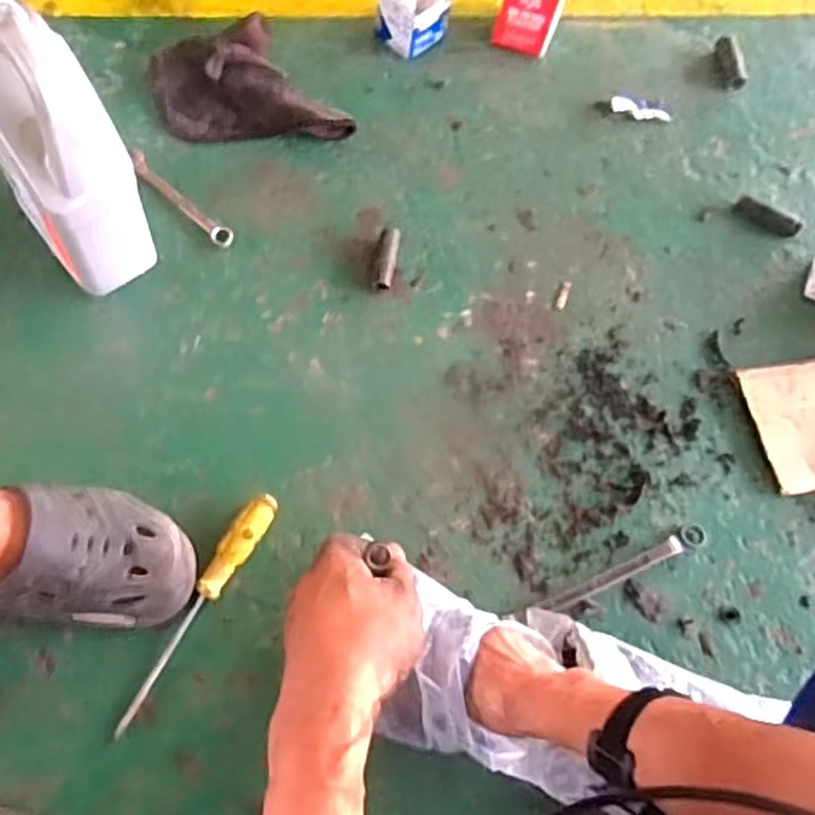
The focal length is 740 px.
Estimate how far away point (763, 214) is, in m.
0.882
